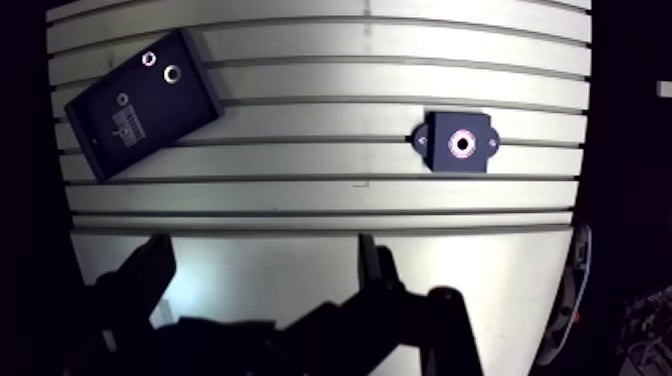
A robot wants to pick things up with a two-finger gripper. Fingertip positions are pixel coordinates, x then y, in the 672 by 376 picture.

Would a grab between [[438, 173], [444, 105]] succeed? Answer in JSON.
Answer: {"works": true}

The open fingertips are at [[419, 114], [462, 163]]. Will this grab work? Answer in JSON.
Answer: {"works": false, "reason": "finger_hits_object"}

